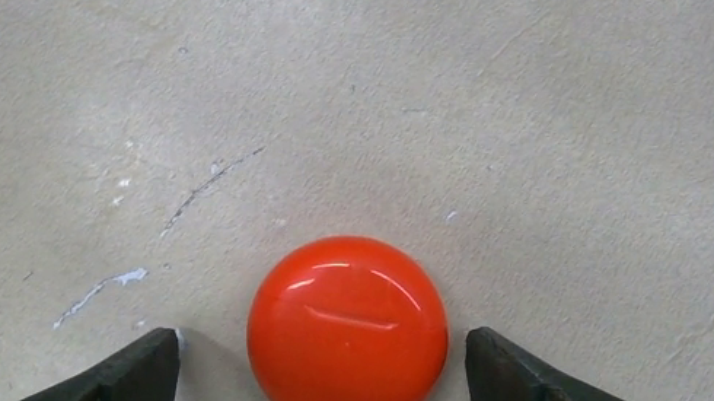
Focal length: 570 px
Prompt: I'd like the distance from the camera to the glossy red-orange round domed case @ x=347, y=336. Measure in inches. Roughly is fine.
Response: The camera is 5 inches from the glossy red-orange round domed case.

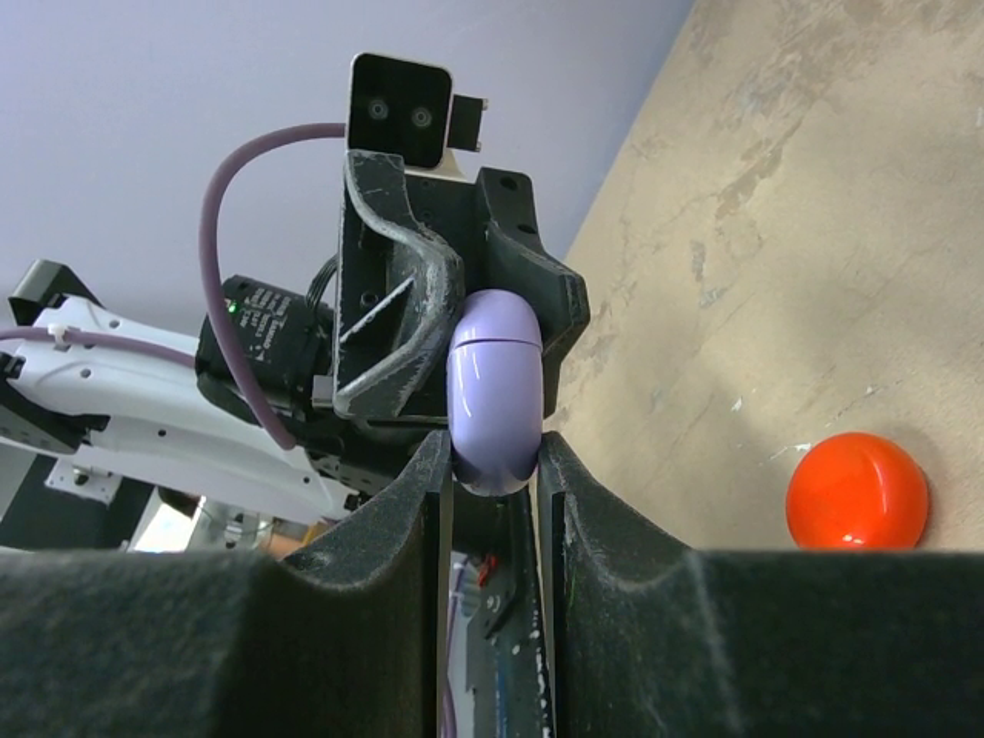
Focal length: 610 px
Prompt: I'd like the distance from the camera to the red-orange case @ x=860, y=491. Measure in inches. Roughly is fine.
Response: The camera is 8 inches from the red-orange case.

